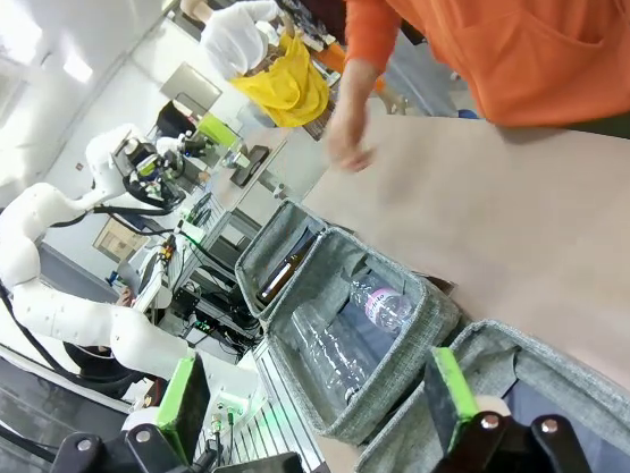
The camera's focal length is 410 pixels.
**Give me the depth of the spot at <86, 248>.
(A) 5.10 m (B) 2.47 m (C) 1.72 m (D) 3.55 m**
A

**Give me the depth of the spot at <115, 28>.
(A) 7.42 m (B) 3.66 m (C) 0.89 m (D) 1.81 m**
B

**Give me the depth of the spot at <60, 159>.
(A) 4.45 m (B) 7.97 m (C) 1.38 m (D) 2.48 m**
A

**Give me the depth of the spot at <321, 271>.
(A) 0.70 m (B) 0.39 m**
A

**Give me the depth of the spot at <327, 7>.
(A) 11.85 m (B) 1.75 m (C) 3.31 m (D) 6.26 m**
B

**Give me the depth of the spot at <465, 285>.
(A) 0.89 m (B) 0.31 m (C) 0.52 m (D) 0.18 m**
C

**So is the spot at <496, 7> further from the camera than 0.2 m, would you say?
(A) No (B) Yes**
B

